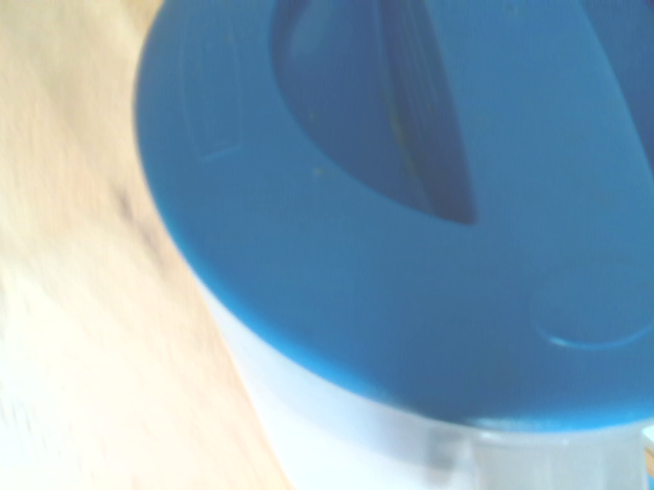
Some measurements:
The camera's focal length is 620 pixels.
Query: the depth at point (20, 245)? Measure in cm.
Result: About 34.5 centimeters.
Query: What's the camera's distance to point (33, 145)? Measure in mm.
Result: It's 322 millimeters away.
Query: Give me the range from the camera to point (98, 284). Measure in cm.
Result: Approximately 37.3 centimeters.
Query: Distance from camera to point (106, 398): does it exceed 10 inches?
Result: Yes.
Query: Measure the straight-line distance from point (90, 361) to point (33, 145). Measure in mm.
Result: They're about 147 millimeters apart.
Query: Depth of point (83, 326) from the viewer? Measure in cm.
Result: The depth is 38.3 centimeters.
